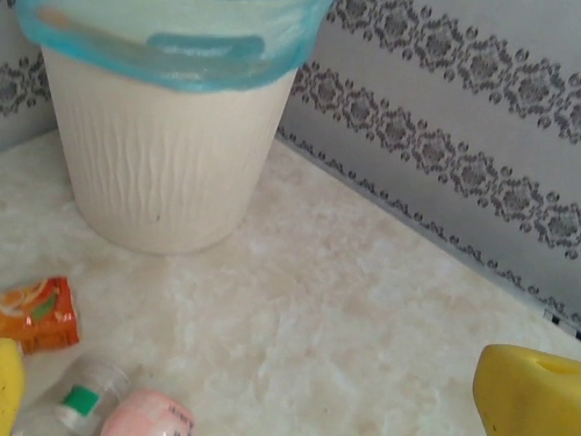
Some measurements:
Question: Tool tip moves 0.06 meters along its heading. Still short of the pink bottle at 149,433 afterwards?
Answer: yep

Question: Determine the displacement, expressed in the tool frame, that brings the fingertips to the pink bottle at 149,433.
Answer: It's 70 millimeters left, 220 millimeters down and 147 millimeters forward in the gripper's frame.

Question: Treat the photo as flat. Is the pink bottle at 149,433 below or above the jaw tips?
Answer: In the photo, the pink bottle at 149,433 is below the jaw tips.

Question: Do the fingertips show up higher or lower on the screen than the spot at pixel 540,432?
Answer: In the photo, the fingertips appear higher than the spot at pixel 540,432.

